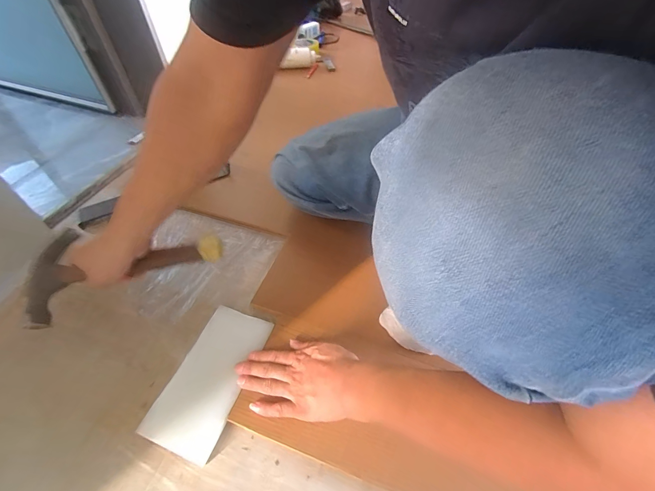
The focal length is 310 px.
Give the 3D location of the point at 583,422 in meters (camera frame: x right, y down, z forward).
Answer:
(0.134, 0.092, 0.163)

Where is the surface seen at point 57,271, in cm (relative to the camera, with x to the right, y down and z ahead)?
(-41.3, 4.0, 47.6)

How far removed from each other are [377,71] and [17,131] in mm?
1265

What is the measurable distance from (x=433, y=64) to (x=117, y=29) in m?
0.954

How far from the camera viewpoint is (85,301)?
55.9 cm

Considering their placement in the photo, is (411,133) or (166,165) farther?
(166,165)

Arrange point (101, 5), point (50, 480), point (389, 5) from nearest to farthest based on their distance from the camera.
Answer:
1. point (389, 5)
2. point (50, 480)
3. point (101, 5)

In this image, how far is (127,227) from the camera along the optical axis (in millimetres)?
410

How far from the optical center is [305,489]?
380 mm

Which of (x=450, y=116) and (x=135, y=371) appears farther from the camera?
(x=135, y=371)

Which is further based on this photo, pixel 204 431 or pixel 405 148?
pixel 204 431

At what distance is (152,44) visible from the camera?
2.673ft

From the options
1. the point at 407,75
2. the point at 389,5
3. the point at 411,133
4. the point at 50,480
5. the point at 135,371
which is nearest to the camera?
the point at 411,133

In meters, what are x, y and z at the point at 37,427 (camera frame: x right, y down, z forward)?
(-0.399, 0.251, 0.429)

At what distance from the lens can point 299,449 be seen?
396mm

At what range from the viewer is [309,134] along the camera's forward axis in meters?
0.549

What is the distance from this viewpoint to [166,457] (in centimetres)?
40.3

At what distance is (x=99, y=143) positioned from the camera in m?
0.901

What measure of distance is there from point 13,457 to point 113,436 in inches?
4.84

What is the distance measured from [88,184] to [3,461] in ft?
2.019

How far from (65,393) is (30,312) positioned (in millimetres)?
130

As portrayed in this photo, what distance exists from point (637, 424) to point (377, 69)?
4.406 feet

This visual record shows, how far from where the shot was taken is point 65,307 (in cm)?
55.3
